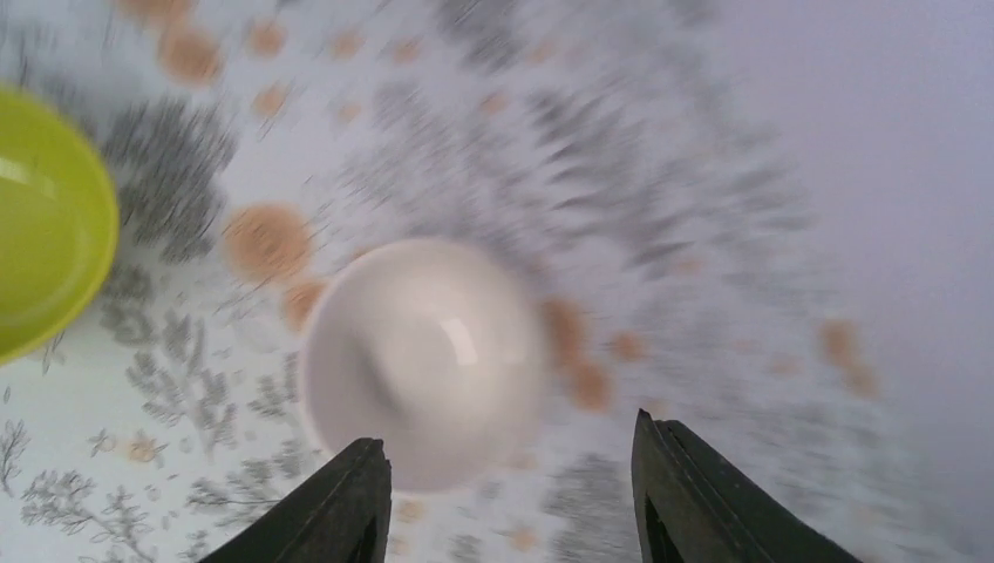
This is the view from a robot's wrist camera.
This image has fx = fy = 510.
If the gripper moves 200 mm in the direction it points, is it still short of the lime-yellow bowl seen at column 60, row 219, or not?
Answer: nope
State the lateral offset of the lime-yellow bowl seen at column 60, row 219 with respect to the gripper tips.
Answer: left by 0.198 m
